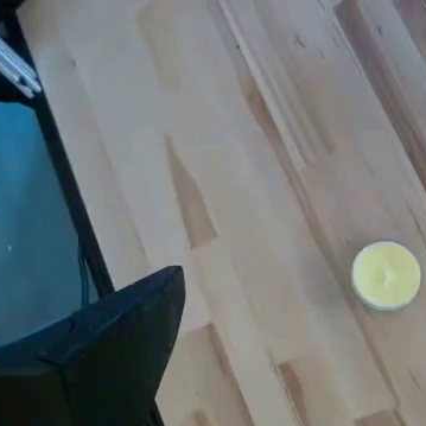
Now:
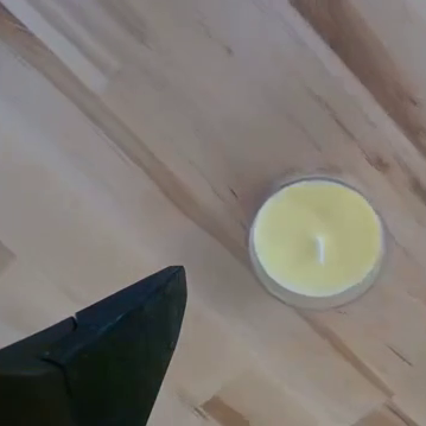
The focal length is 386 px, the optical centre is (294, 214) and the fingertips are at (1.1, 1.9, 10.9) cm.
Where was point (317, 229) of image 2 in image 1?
[387, 268]
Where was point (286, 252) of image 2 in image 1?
[369, 276]
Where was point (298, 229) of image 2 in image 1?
[378, 265]
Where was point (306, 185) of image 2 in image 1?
[388, 243]
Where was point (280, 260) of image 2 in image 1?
[364, 278]
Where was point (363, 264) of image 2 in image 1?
[405, 295]
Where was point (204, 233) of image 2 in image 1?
[323, 257]
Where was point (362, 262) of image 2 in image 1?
[405, 294]
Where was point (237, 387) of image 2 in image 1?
[303, 359]
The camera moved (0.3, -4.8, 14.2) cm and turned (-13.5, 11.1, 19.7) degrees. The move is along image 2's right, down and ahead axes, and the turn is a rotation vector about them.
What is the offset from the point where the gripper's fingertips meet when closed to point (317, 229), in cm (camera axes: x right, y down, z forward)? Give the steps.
Match in image 1: (387, 268)
Lens distortion: small
Without the rotation = (387, 268) rotated by (13.5, -11.1, -19.7) degrees = (309, 157)
Parallax in y = 157 - 229 = -72 px
Pixels from centre = 157 - 214 = -57 px
Depth = (focal length · move down - pixels from centre · move ahead) / parallax = (386 · (-4.8) - (-57) · 14.2) / (-72) = (-1852.8 - (-809.4)) / (-72) = -1043.4 / (-72) = 14.5 cm
Right of the camera = (x - centre x) · depth / focal length = (317 - 294) · 14.5 / 386 = 0.9 cm
Down from the camera = (y - centre y) · depth / focal length = (229 - 214) · 14.5 / 386 = 0.6 cm
From the fingertips = (right, down, depth) - fingertips = (0.9, 0.6, 14.5) - (1.1, 1.9, 10.9) = (-0.2, -1.3, 3.6) cm
Between the fingers? no
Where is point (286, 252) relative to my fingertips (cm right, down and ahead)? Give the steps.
Match in image 1: (369, 276)
Lens distortion: small
Without the rotation = (369, 276) rotated by (13.5, -11.1, -19.7) degrees = (295, 170)
Parallax in y = 170 - 252 = -82 px
Pixels from centre = 170 - 214 = -44 px
Depth = (focal length · move down - pixels from centre · move ahead) / parallax = (386 · (-4.8) - (-44) · 14.2) / (-82) = (-1852.8 - (-624.8)) / (-82) = -1228 / (-82) = 15.0 cm
Right of the camera = (x - centre x) · depth / focal length = (286 - 294) · 15.0 / 386 = -0.3 cm
Down from the camera = (y - centre y) · depth / focal length = (252 - 214) · 15.0 / 386 = 1.5 cm
From the fingertips = (right, down, depth) - fingertips = (-0.3, 1.5, 15.0) - (1.1, 1.9, 10.9) = (-1.4, -0.4, 4.1) cm
Between the fingers? no
